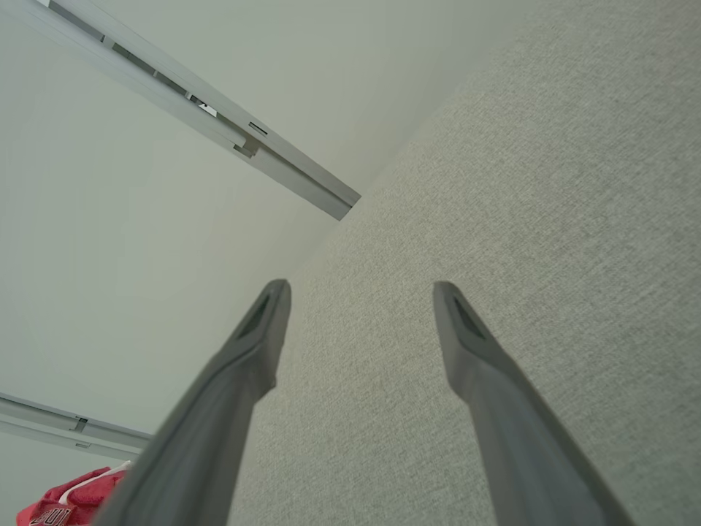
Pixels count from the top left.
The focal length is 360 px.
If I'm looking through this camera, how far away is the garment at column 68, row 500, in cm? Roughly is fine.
45 cm

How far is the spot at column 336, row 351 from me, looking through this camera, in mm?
293 mm

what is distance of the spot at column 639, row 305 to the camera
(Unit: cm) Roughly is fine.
14 cm

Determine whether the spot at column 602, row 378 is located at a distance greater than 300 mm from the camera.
nope

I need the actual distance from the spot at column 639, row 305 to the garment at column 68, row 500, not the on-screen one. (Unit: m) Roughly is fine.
0.64 m

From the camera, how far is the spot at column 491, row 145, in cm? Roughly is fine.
26 cm

